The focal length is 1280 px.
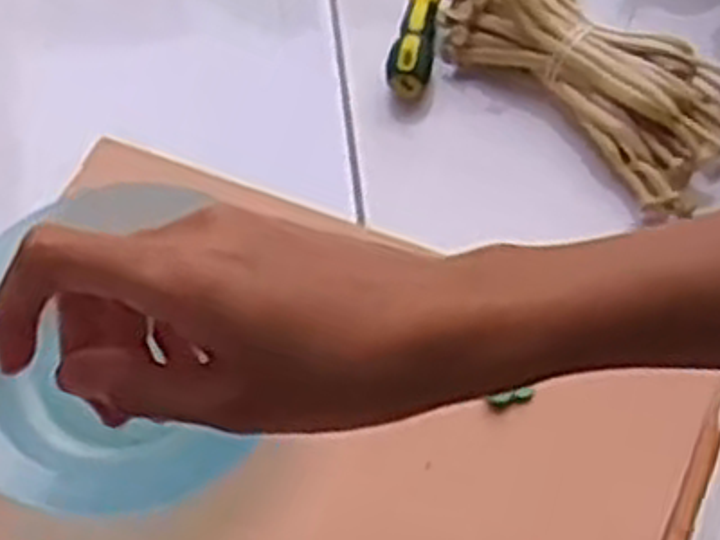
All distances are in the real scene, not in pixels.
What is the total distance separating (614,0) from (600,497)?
1.978ft

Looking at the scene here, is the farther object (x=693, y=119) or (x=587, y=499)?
(x=693, y=119)

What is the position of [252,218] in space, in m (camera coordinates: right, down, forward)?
(-0.028, -0.014, 0.350)

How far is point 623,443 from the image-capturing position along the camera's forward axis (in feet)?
1.514

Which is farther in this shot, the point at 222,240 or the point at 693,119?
the point at 693,119

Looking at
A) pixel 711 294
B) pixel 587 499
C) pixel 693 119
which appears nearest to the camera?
pixel 711 294

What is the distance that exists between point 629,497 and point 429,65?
1.492ft

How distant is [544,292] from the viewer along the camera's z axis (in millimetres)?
349

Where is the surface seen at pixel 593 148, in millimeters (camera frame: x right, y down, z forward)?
(147, -76, 797)

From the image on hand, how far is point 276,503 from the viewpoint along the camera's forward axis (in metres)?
0.467

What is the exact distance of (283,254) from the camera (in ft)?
1.137

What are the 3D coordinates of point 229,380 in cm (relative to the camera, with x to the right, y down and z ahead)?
(-3.4, 2.9, 34.5)

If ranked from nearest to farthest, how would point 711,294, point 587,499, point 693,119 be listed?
point 711,294
point 587,499
point 693,119

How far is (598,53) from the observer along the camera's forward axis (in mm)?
799

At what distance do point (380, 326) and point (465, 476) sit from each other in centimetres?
14.1

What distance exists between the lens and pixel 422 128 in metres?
0.837

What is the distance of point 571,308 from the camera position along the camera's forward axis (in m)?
0.346

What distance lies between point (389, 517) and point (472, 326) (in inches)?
5.60

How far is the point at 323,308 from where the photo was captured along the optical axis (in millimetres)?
345

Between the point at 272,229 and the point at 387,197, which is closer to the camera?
the point at 272,229

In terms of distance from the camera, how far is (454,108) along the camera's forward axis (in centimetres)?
83.6

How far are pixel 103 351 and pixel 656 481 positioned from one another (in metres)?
0.206

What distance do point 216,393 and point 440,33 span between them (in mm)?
552
